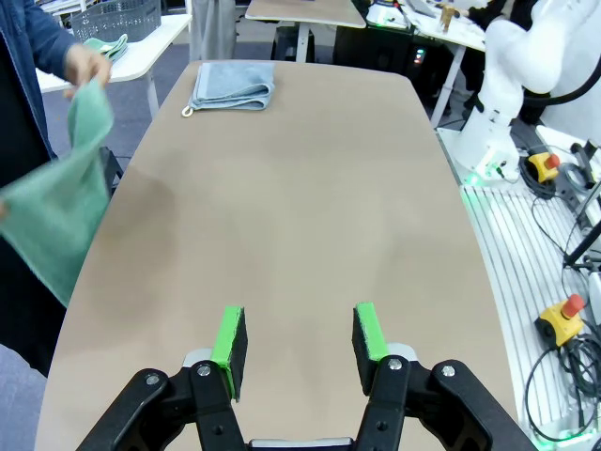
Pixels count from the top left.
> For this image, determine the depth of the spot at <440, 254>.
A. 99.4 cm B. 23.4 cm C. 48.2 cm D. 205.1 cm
C
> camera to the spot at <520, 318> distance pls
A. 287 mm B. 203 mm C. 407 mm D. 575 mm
D
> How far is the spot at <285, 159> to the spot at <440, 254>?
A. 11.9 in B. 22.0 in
A
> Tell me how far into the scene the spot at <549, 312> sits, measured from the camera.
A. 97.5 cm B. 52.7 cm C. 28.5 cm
B
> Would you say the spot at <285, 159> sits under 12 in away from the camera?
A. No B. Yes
A
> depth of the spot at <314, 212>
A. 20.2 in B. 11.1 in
A
